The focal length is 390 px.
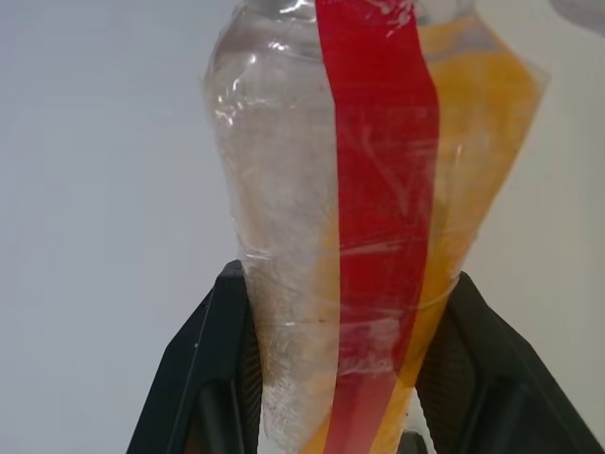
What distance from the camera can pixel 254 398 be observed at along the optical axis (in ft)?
0.237

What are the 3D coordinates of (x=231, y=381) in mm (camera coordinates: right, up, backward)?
(-11, -24, -61)

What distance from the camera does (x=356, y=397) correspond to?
75 millimetres

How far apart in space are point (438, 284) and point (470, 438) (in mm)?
27

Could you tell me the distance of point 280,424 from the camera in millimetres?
86

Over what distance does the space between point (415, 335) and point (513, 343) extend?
0.62 inches

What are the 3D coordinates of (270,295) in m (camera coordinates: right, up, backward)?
(-0.006, -0.012, -0.069)

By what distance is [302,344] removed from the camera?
0.071 metres

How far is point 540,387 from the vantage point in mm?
63

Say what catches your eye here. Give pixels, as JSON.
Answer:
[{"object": "red label strip", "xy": [378, 190]}]

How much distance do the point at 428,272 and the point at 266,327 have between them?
0.031m

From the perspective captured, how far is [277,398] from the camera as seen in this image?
8.1cm

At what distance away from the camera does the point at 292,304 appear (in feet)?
0.223

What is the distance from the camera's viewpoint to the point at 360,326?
2.59 inches
